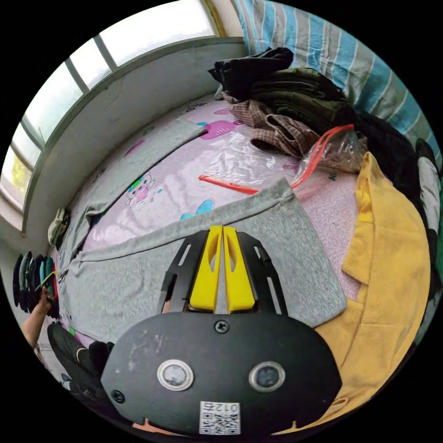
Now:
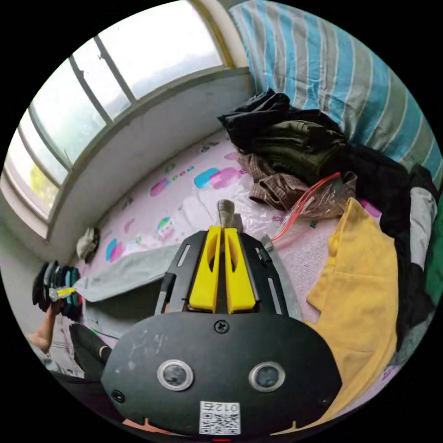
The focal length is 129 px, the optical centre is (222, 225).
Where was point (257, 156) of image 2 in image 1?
[258, 101]
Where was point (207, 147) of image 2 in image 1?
[193, 108]
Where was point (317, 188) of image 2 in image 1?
[334, 134]
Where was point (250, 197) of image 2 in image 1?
[252, 141]
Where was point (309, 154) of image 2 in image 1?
[321, 100]
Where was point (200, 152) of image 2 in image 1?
[185, 112]
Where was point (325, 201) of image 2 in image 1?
[345, 150]
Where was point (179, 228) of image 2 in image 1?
[156, 185]
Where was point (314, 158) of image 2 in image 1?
[327, 103]
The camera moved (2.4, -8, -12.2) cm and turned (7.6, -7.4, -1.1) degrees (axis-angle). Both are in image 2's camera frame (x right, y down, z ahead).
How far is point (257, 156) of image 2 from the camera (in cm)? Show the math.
Match in image 1: (258, 101)
Lens distortion: too large to triangulate
Estimated depth ≈ 42.9 cm
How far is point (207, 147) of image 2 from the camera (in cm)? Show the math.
Match in image 1: (193, 108)
Lens distortion: too large to triangulate
Estimated depth ≈ 77.8 cm
